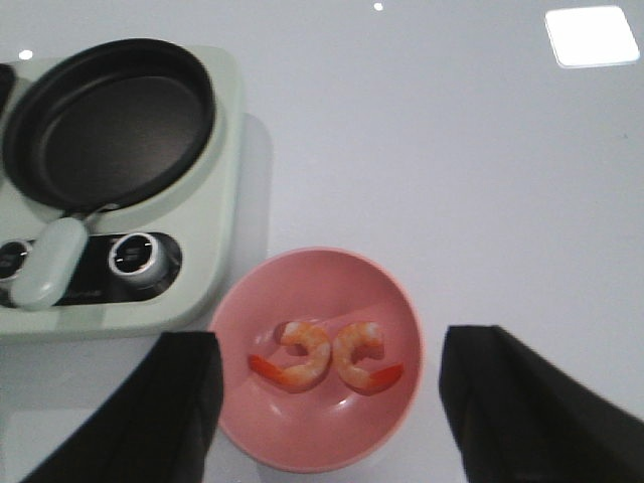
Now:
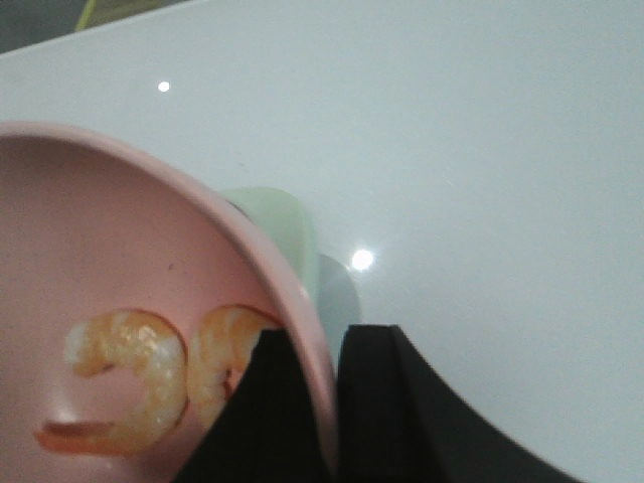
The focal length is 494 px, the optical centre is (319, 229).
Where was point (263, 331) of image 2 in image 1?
on the gripper
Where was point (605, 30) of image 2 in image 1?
out of view
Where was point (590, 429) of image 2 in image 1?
[428, 199]
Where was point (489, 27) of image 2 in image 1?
out of view
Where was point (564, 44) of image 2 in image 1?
out of view
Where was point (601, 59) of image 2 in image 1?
out of view
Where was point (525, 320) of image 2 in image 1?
[389, 142]
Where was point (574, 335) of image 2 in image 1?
[420, 149]
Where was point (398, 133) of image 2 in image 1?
[298, 25]
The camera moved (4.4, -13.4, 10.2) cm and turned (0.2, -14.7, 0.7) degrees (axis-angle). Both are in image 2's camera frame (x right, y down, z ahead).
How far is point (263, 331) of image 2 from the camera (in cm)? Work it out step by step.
Same point in image 1: it moves with the camera, so can't triangulate
Depth ≈ 11.0 cm
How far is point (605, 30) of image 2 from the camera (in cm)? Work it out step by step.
Same point in image 1: out of view, so can't triangulate
Depth ≈ 39.3 cm
